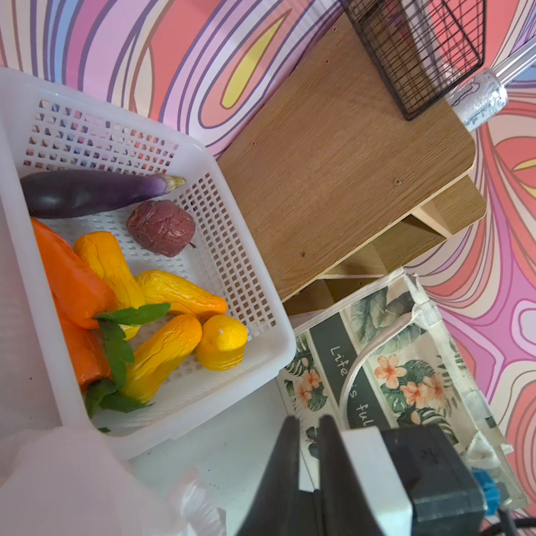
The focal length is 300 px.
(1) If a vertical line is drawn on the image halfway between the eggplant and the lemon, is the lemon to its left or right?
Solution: right
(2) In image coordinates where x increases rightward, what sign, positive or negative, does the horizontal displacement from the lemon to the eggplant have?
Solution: negative
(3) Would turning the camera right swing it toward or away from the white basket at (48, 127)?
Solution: away from
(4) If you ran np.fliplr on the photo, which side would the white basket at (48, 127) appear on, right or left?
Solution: right
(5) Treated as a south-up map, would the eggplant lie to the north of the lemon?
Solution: no
